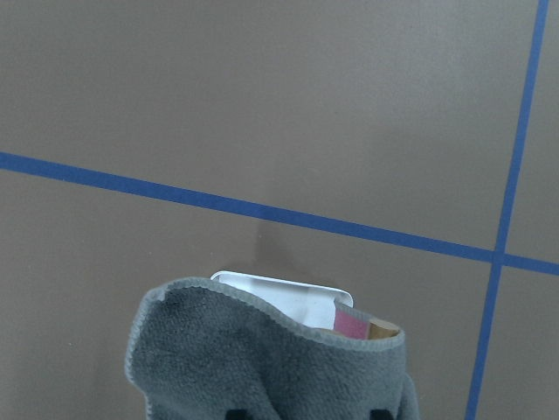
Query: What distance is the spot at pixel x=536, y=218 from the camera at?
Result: Relative to the camera, the spot at pixel x=536, y=218 sits at a depth of 0.340 meters.
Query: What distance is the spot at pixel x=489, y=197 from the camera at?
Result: Relative to the camera, the spot at pixel x=489, y=197 sits at a depth of 0.328 meters.
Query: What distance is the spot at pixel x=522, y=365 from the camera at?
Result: Relative to the camera, the spot at pixel x=522, y=365 sits at a depth of 0.341 meters.
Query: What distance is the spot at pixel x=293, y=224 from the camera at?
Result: Relative to the camera, the spot at pixel x=293, y=224 sits at a depth of 0.286 meters.
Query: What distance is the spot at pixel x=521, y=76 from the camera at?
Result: Relative to the camera, the spot at pixel x=521, y=76 sits at a depth of 0.332 meters.
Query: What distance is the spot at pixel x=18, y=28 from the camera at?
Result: Relative to the camera, the spot at pixel x=18, y=28 sits at a depth of 0.239 meters.
